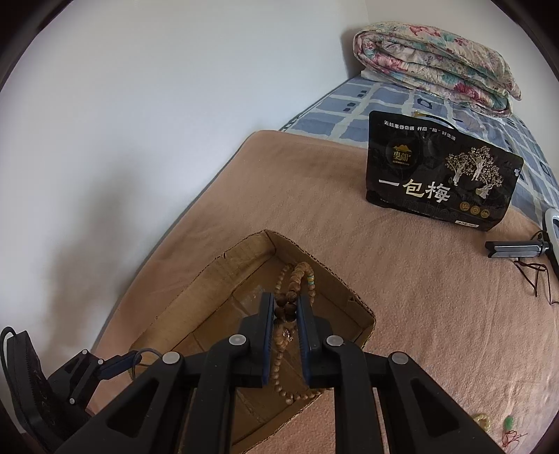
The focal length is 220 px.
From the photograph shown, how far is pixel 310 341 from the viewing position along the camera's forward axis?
78mm

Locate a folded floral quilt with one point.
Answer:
[433, 62]

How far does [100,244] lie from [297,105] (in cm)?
61.6

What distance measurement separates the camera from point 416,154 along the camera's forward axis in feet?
0.721

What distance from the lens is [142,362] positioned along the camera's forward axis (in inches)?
8.18

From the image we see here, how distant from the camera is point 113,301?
12.66 inches

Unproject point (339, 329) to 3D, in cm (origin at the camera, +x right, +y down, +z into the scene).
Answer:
(6.6, 9.8, 22.4)

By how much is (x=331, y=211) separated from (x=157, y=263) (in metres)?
0.310

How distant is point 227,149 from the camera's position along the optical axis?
1.416 feet

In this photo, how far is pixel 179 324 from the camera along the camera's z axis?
0.788 feet

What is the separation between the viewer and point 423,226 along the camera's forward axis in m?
0.273

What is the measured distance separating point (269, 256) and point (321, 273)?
91 millimetres

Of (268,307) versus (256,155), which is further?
(256,155)

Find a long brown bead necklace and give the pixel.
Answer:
[295,277]

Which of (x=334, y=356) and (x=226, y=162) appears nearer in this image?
(x=334, y=356)

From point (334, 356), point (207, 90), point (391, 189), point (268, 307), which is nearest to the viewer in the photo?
point (334, 356)

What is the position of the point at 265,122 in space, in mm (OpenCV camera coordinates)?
(-40, -304, 482)

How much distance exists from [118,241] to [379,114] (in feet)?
1.467

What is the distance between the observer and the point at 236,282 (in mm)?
275

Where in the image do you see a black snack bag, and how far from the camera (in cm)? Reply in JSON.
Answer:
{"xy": [440, 174], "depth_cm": 22.0}
